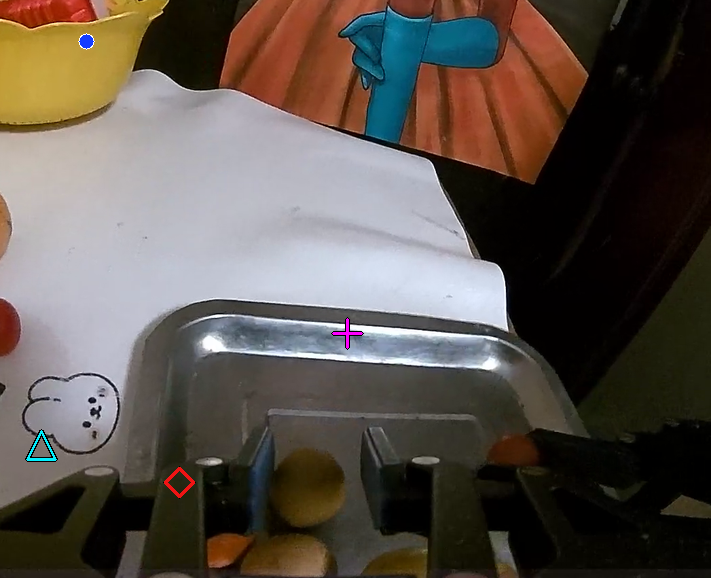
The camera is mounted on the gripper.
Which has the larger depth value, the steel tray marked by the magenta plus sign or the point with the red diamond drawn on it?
the steel tray marked by the magenta plus sign

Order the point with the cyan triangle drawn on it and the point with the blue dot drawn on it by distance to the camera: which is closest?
the point with the cyan triangle drawn on it

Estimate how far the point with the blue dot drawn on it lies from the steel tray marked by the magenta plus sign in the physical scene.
about 276 mm

